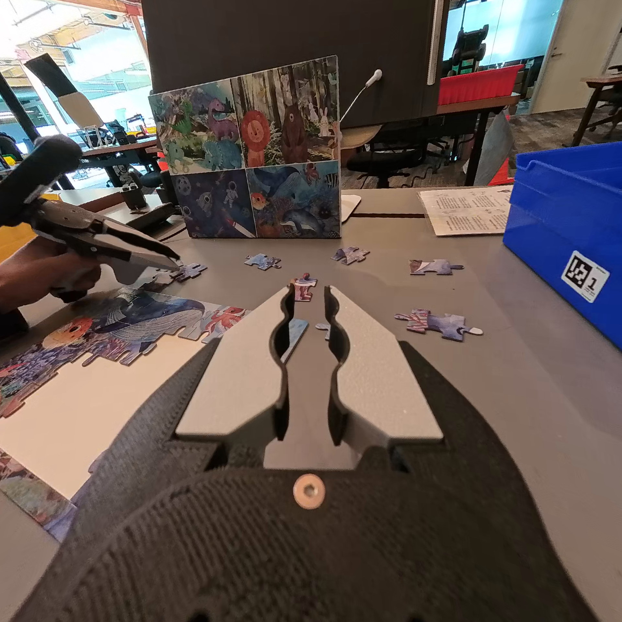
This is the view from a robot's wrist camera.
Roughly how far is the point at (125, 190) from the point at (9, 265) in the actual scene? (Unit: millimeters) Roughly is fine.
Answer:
535
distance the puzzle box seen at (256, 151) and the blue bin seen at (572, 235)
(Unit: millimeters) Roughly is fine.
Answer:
396
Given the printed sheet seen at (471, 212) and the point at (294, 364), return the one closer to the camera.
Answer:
point at (294, 364)
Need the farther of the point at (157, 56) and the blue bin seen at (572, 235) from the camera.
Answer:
point at (157, 56)
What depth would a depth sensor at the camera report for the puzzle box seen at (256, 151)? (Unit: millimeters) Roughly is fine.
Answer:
396
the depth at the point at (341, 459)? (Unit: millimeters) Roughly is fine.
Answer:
166
